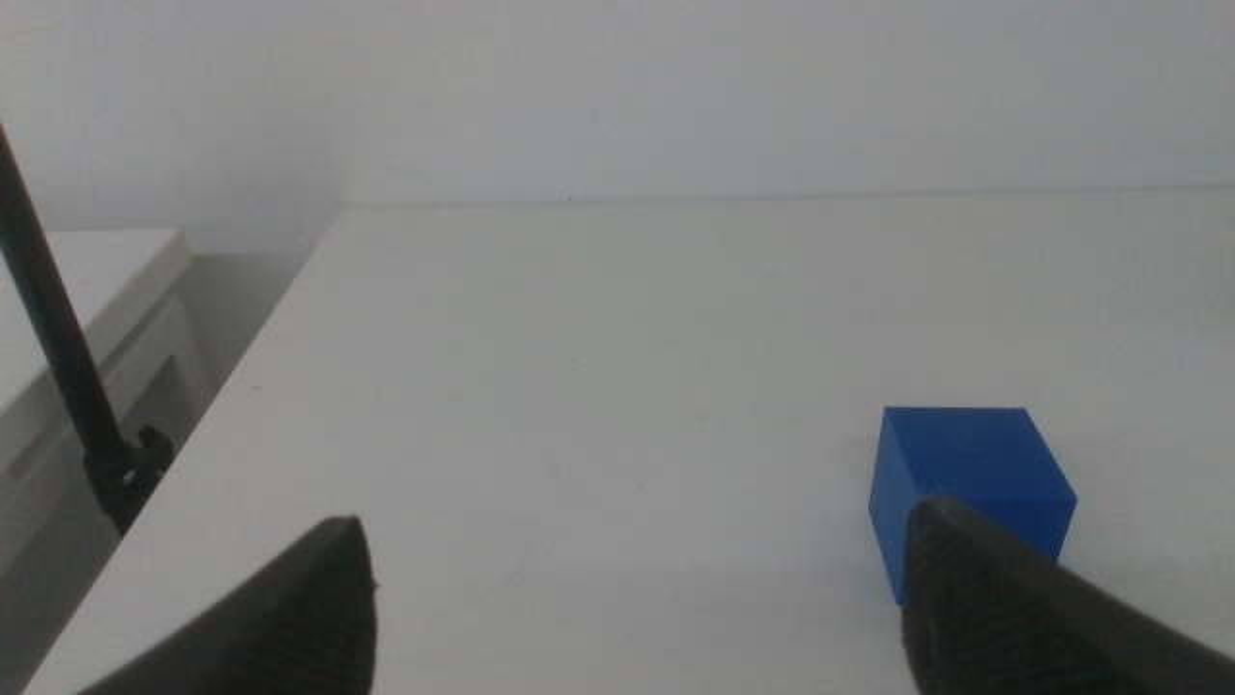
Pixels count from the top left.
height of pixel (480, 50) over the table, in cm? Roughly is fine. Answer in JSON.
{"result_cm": 11}
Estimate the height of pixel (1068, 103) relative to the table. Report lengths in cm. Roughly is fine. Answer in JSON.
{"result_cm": 6}
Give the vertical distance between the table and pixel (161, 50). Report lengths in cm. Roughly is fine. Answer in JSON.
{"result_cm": 12}
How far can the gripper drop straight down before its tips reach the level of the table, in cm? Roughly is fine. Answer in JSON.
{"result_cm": 16}
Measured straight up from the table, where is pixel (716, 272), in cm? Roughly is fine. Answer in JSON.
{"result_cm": 0}
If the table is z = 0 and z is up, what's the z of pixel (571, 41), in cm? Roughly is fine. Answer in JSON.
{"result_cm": 12}
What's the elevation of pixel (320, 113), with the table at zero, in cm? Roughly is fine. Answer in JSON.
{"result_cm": 7}
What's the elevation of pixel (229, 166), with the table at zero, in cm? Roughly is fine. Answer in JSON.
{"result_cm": 4}
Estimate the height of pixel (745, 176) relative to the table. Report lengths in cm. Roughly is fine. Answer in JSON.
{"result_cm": 2}
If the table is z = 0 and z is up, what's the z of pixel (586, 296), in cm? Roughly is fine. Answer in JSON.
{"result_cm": 0}
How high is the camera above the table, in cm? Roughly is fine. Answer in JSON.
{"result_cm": 25}
